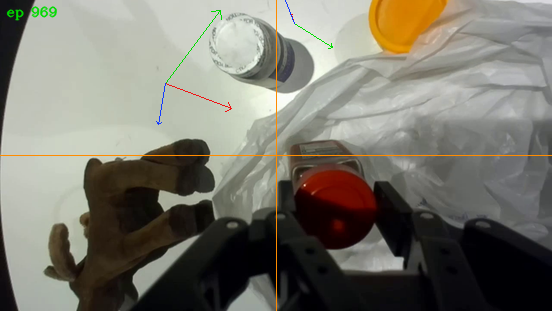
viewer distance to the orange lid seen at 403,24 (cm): 21
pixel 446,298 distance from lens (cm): 8
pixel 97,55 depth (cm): 34
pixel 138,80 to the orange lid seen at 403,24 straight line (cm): 26
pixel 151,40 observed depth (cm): 32
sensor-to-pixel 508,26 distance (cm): 19
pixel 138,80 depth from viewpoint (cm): 33
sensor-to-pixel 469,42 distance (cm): 20
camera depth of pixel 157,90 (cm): 33
